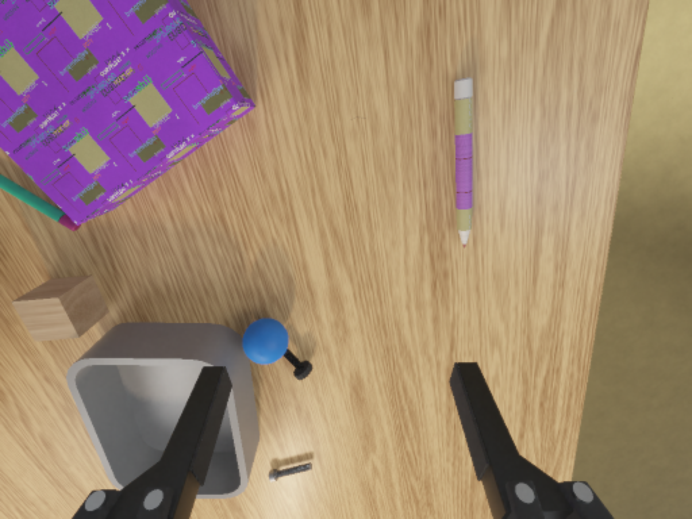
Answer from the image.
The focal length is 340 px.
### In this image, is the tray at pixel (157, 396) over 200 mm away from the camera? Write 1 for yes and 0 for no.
1

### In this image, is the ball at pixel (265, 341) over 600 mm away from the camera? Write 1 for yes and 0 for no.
0

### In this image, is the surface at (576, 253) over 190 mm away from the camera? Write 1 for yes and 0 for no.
1

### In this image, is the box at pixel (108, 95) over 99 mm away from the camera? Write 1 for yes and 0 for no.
1

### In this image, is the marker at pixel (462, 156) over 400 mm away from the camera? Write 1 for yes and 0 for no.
0

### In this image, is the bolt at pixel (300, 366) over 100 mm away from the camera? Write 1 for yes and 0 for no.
1

